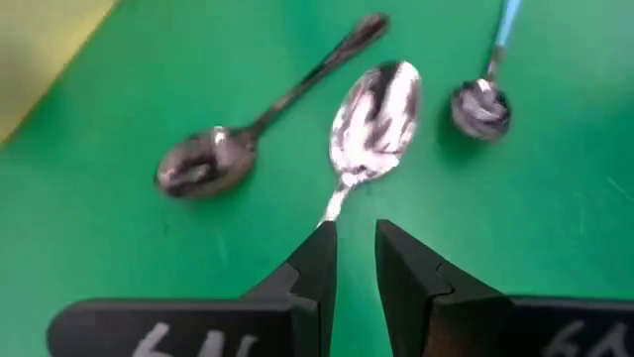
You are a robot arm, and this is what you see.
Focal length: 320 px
What horizontal-and-vertical displacement aligns the gripper with the orange-handled spoon at x=371, y=119? (in millimeters) Just the number. Positive means left and up.

(-16, 27)

Tell me how far into the scene the orange-handled spoon at x=371, y=119 sits, measured from the camera. (in millimeters) Just the number.

161

